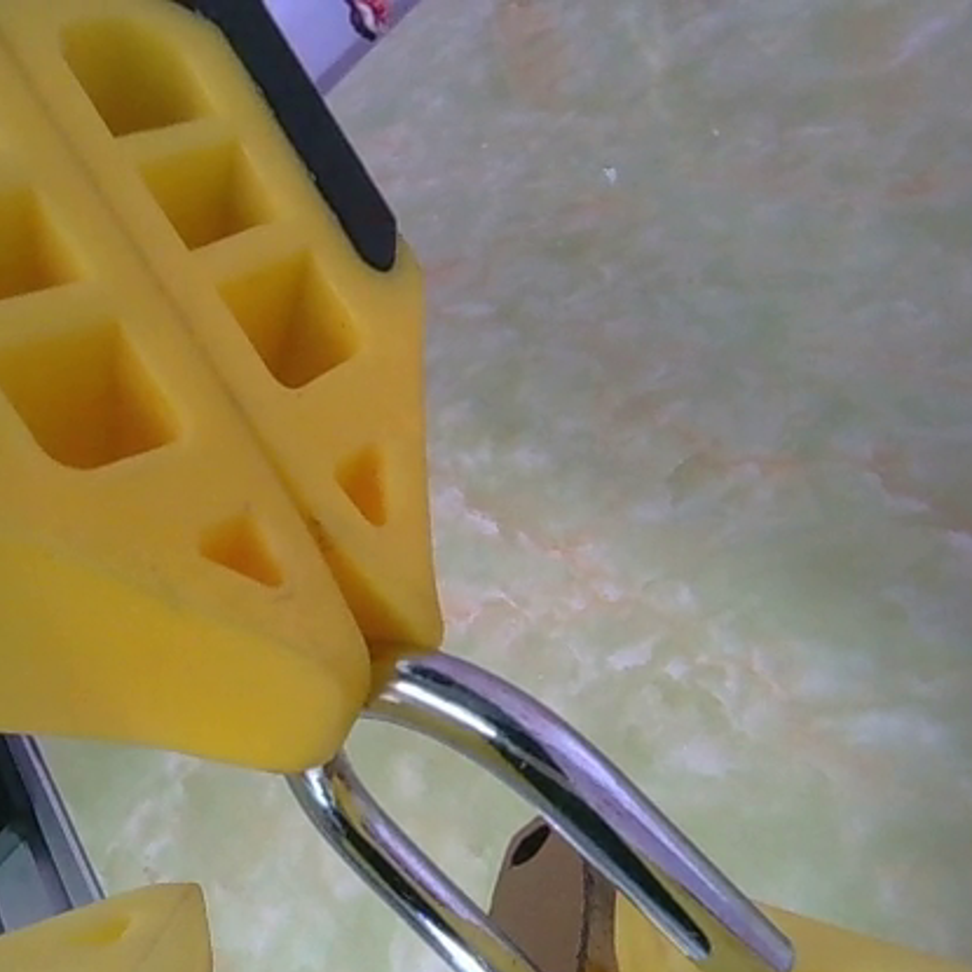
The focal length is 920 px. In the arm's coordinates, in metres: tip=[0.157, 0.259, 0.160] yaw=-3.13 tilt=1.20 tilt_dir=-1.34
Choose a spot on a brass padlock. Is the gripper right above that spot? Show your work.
Brass padlock: at (549, 933)
Where the gripper would land: (412, 921)
Error right in the image: about 0.009 m
Error up in the image: about 0.001 m
Image right, in the arm's axes = (cos(yaw), sin(yaw)) = (cos(-3.13), sin(-3.13)) = (-1.000, -0.012)
Image up, in the arm's axes = (-sin(yaw), cos(yaw)) = (0.012, -1.000)
Move = error right * image right + error up * image up = 0.009 * (-1.000, -0.012) + 0.001 * (0.012, -1.000) = (-0.009, -0.001) m
New position = tip + move = (0.157, 0.259) + (-0.009, -0.001) = (0.148, 0.258) m
Distance to move = sqrt((-0.009)^2 + (-0.001)^2) = 0.009 m
Lined up (within 0.02 m)? 0.009 < 0.02, so yes
